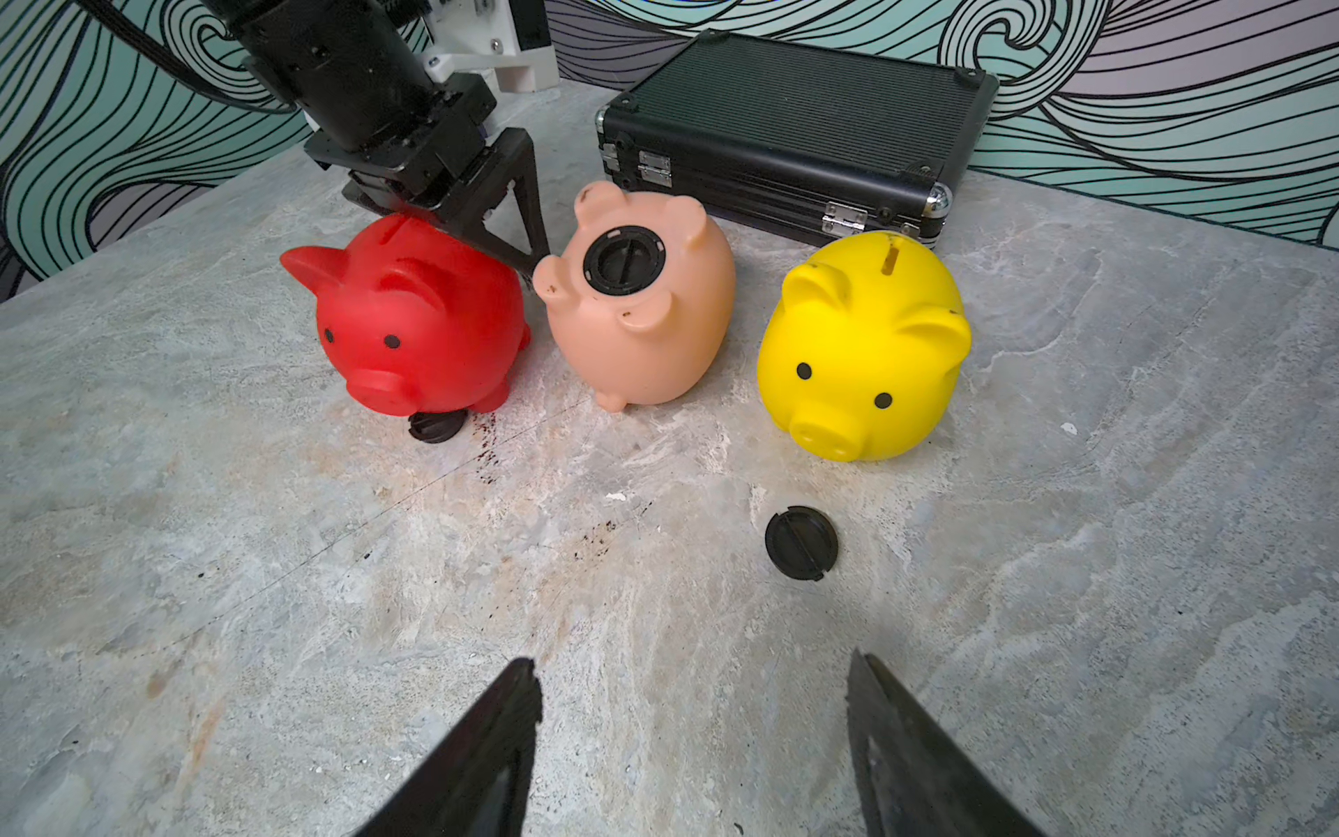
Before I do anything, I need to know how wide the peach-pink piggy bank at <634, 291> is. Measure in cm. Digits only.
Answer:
9.7
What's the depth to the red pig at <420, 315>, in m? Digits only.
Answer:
0.250
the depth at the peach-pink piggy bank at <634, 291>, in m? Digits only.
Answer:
0.238
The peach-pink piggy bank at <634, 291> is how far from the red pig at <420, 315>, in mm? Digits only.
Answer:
116
